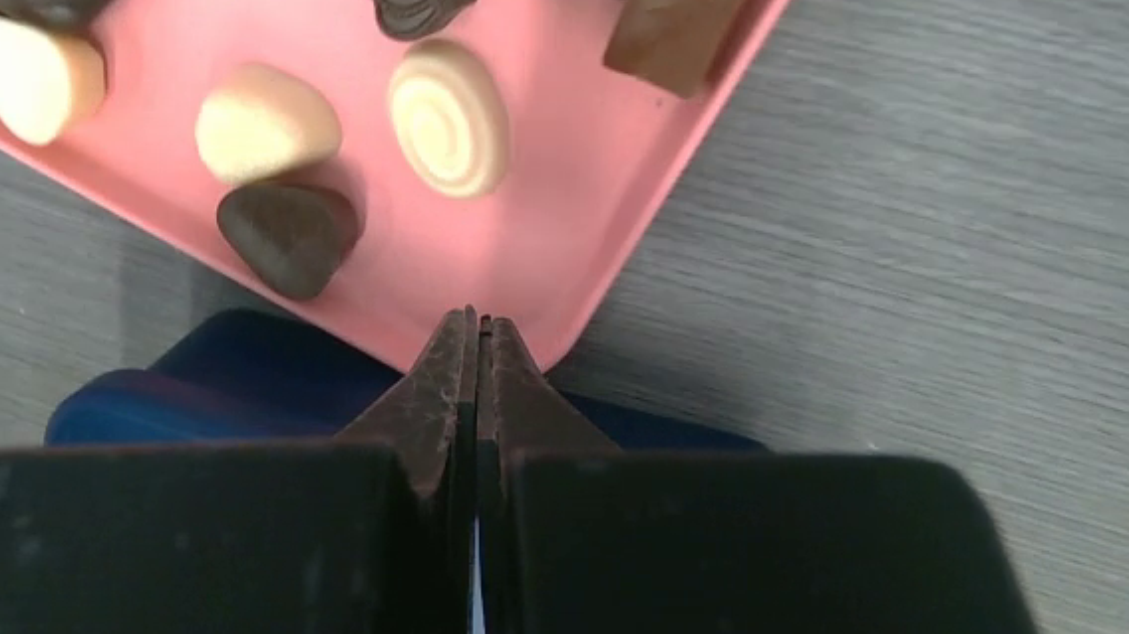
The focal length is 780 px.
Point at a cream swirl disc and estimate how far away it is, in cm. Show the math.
Pixel: (448, 118)
Edges: (421, 44), (478, 195)
Apparent span = √((478 - 421)² + (195 - 44)²) = 161 px
Actual span ≈ 3.8 cm
Depth = focal length × actual span / apparent span = 780 × 3.8 / 161 = 18.4 cm
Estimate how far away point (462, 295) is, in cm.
21.0
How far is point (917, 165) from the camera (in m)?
0.173
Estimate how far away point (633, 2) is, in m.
0.156
